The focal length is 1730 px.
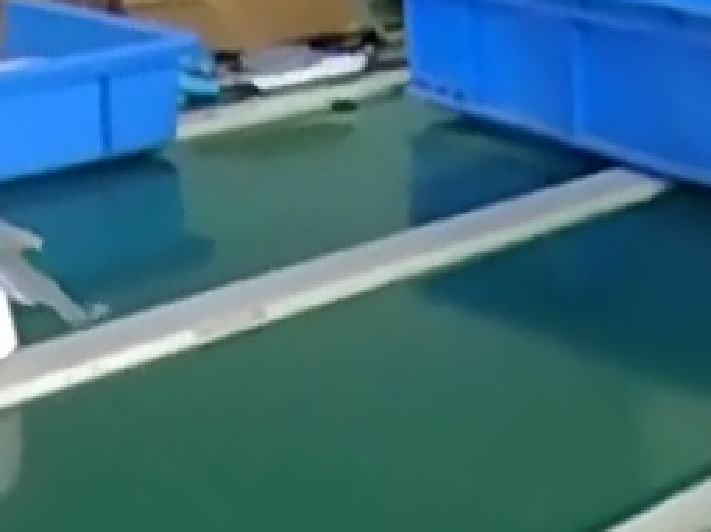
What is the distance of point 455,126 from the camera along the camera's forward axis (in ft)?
4.269

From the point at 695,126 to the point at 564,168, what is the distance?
0.165m

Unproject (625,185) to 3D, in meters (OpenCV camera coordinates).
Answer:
(0.178, -0.053, 1.132)

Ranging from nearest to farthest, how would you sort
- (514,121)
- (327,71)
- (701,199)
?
1. (701,199)
2. (514,121)
3. (327,71)

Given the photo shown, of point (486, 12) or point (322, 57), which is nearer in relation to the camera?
point (486, 12)

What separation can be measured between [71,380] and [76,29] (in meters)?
0.506

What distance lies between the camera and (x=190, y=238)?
1.272 meters

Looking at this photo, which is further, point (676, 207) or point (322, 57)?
point (322, 57)

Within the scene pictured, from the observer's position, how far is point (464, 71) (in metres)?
1.274

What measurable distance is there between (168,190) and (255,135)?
9.9cm

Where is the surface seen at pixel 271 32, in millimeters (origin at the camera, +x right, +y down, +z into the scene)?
(-74, -206, 1524)

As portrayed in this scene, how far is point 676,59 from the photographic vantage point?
3.609 ft

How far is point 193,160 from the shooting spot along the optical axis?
1.324m

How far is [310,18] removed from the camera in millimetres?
1538

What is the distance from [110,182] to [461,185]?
0.891 feet

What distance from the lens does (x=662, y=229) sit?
114.2cm

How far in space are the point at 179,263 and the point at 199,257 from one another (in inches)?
0.60

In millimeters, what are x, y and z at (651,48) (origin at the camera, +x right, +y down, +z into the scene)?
(193, -142, 1116)

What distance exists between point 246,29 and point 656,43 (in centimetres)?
50.3

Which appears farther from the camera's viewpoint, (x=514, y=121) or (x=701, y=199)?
(x=514, y=121)

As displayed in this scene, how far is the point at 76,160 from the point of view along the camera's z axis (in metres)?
1.215

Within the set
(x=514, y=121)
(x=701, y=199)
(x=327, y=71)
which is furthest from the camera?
(x=327, y=71)

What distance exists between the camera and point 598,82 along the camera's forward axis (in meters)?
1.167
